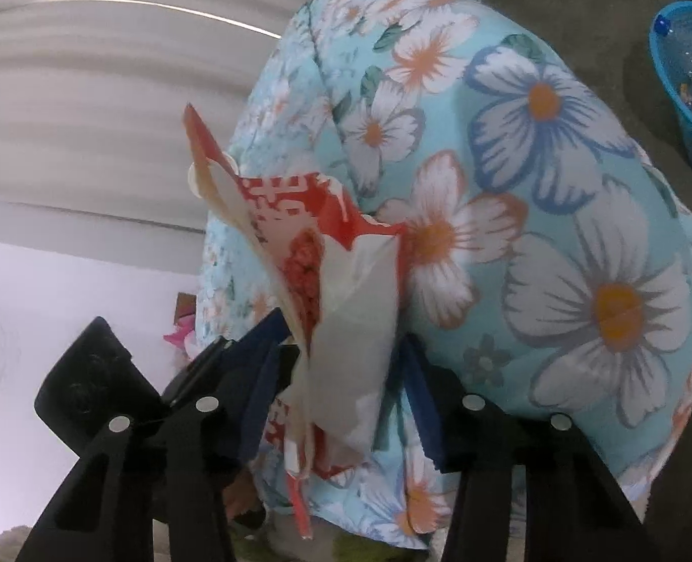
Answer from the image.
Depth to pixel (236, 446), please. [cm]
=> 6.5 cm, roughly.
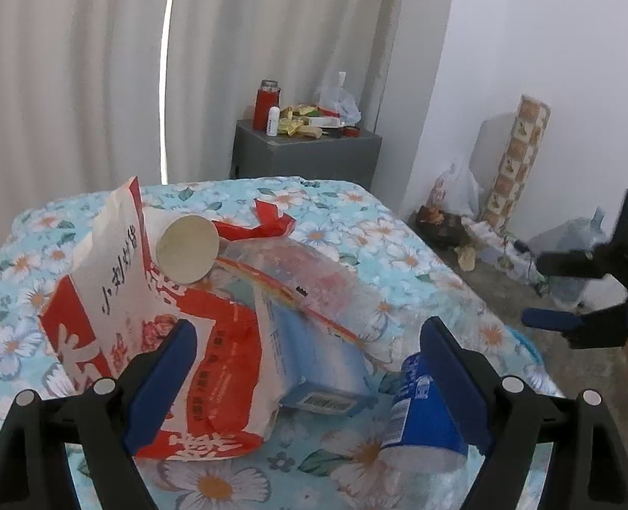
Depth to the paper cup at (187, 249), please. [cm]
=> 29.4 cm, roughly.
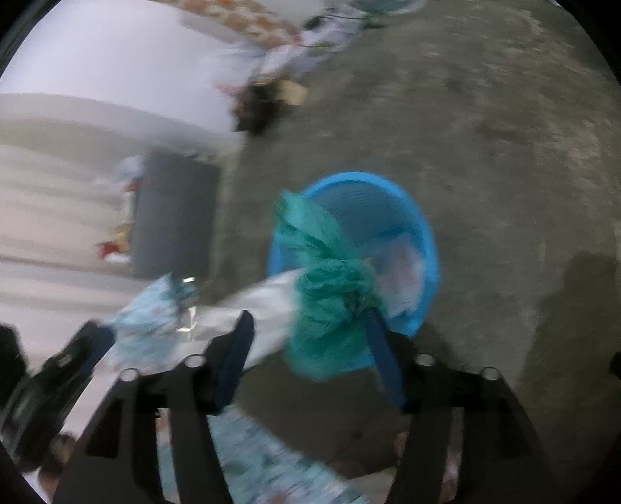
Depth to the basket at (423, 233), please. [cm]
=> 20.8 cm, roughly.
